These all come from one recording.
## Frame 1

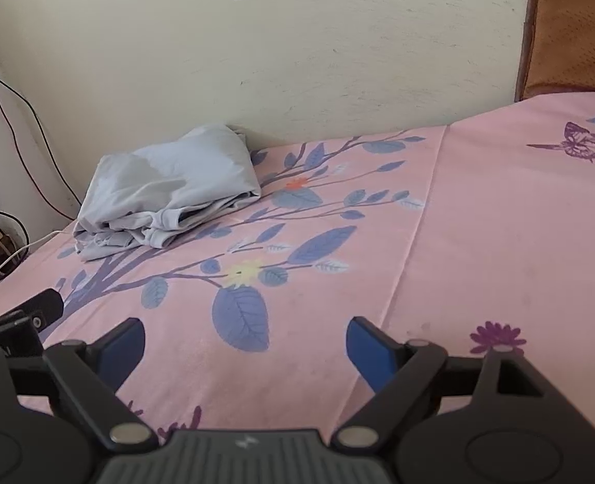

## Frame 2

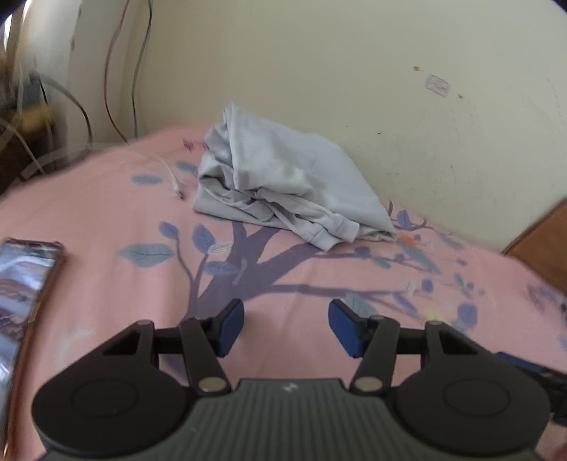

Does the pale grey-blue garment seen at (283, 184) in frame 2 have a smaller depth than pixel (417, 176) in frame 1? Yep
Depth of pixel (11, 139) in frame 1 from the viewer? 23.2 inches
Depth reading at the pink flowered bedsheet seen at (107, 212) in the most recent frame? 7.8 inches
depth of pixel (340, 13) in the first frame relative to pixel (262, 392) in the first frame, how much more 7.0 inches
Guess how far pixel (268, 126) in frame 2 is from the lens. 12.3 inches
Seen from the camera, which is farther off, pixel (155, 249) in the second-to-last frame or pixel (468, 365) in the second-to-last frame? Pixel (155, 249) in the second-to-last frame
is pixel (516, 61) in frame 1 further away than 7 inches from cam Yep
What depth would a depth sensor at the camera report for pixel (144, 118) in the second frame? 17.0 inches
